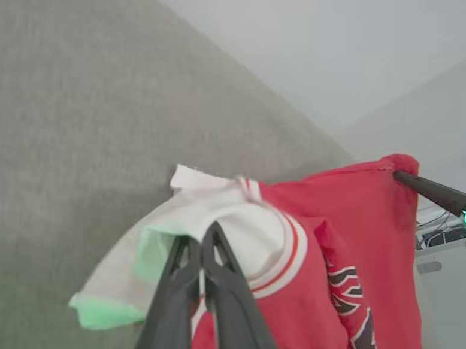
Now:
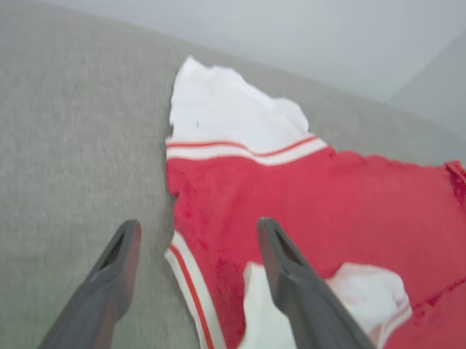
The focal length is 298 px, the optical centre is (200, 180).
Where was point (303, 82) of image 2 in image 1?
[271, 91]
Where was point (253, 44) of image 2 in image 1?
[229, 41]
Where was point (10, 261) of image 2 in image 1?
out of view
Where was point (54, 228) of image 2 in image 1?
out of view
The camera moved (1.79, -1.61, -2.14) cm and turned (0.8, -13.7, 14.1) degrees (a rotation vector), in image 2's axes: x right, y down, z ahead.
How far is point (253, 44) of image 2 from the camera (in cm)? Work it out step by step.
In image 1: (229, 41)
Lens distortion: small
With the camera's turn undone = (229, 41) rotated by (-0.8, 13.7, -14.1) degrees = (266, 29)
Shift in y = 29 − 44 = -15 px
Pixels from centre = 29 − 180 = -151 px
Depth = (focal length × move down − pixels from centre × move ahead) / shift = (298 × (-1.61) − (-151) × (-2.14)) / (-15) = (-479.78 − 323.14) / (-15) = -802.92 / (-15) = 53.5 cm
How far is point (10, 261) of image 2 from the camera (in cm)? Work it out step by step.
In image 1: out of view, so can't triangulate
Depth ≈ 14.9 cm
